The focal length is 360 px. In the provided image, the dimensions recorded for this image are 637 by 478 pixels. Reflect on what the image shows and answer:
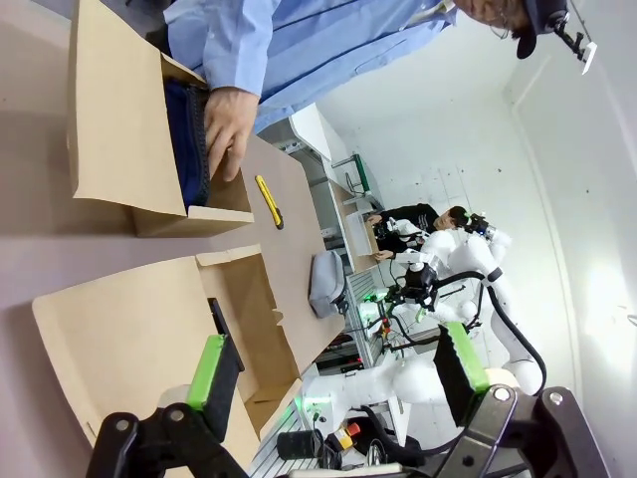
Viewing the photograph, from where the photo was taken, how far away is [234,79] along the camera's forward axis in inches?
18.48

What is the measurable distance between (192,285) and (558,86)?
3.166 m

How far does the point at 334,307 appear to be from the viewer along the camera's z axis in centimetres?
103.2

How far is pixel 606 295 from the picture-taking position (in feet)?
7.719

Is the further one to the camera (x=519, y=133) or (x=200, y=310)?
(x=519, y=133)

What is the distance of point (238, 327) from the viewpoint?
58.9cm

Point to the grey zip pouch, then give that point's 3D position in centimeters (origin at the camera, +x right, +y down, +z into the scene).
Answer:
(327,284), at (2.6, 11.0, 99.0)

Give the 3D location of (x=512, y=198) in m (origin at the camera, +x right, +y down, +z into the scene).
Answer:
(1.888, -0.445, 3.158)

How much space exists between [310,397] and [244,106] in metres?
0.854

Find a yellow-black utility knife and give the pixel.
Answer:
[270,202]

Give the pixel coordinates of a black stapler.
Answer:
(217, 317)

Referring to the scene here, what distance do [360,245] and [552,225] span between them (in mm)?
2227

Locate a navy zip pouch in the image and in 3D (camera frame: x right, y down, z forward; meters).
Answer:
[187,139], at (-0.177, -0.141, 0.453)

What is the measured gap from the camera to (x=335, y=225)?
6.615 ft

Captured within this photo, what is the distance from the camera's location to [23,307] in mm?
245

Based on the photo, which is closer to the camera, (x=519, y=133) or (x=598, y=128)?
(x=598, y=128)

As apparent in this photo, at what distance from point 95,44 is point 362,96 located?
9.886 ft

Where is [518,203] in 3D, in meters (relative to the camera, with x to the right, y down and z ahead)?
(1.948, -0.397, 3.143)

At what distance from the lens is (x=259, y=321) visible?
581 mm

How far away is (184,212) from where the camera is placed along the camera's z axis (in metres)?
0.392

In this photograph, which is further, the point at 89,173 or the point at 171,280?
the point at 171,280
